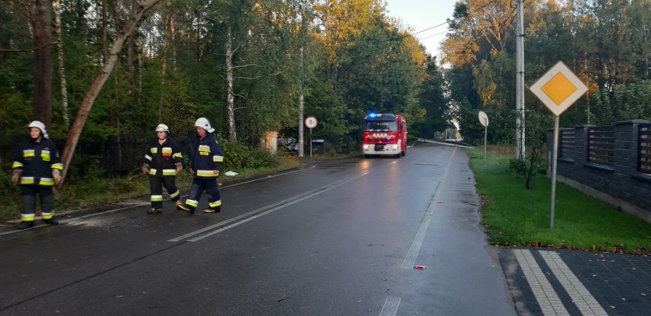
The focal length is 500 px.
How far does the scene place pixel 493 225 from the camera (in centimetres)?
891

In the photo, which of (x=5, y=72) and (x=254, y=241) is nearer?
(x=254, y=241)

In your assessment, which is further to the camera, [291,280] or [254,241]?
[254,241]

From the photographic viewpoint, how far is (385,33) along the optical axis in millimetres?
39188

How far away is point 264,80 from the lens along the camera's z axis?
866 inches

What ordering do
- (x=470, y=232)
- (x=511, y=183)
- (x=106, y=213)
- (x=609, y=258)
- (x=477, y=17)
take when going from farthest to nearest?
1. (x=477, y=17)
2. (x=511, y=183)
3. (x=106, y=213)
4. (x=470, y=232)
5. (x=609, y=258)

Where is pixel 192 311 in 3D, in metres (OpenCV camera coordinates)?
(-1.20, 1.39, 4.52)

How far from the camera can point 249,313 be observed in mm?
4473

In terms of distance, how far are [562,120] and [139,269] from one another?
37.2 meters

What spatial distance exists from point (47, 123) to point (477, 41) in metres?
53.0

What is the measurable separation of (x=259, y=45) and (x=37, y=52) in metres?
11.1

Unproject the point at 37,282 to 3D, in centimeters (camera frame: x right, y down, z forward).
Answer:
(-305, 132, 529)

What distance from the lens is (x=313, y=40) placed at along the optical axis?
80.5ft

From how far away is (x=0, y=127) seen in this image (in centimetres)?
1218

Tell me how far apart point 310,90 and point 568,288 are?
85.1ft

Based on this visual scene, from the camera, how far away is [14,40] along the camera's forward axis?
50.5ft

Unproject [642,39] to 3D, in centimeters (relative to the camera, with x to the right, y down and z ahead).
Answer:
(2470, -924, 3878)

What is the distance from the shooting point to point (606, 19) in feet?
131

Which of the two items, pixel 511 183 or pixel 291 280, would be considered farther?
pixel 511 183

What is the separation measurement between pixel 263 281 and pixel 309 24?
20.4 metres

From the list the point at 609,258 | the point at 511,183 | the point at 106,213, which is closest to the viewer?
the point at 609,258

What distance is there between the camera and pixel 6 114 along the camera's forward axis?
1223 cm

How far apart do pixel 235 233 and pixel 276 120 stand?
57.1 feet
